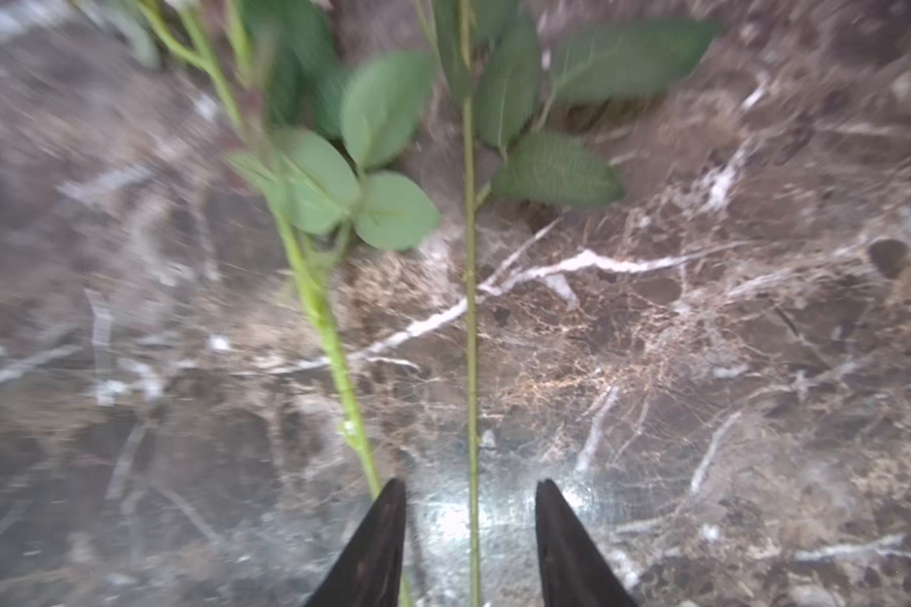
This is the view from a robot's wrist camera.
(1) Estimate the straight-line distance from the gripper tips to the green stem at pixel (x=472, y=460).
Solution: About 7.3 cm from the green stem at pixel (x=472, y=460).
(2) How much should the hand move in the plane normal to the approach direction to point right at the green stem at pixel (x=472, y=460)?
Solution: To line the gripper up with the green stem at pixel (x=472, y=460) in its own frame, it should move 0.2 cm to the right and 4.9 cm down.
